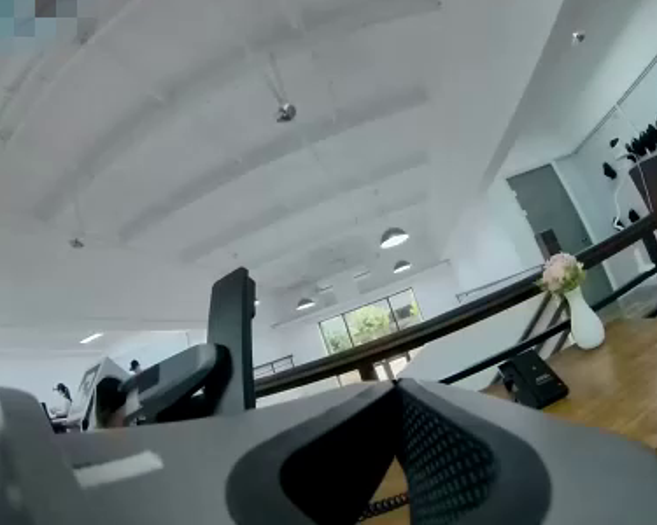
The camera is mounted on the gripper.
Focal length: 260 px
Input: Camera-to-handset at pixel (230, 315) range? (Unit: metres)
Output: ~0.25m
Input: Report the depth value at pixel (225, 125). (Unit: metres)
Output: ~3.29m
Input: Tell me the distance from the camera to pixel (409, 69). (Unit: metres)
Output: ~2.90m
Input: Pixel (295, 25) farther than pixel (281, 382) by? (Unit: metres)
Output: ~0.97m
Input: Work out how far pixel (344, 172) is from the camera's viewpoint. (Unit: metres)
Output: ~4.73m
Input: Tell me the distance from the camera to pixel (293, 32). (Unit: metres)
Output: ~2.27m
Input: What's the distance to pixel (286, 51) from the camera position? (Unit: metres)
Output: ~2.49m
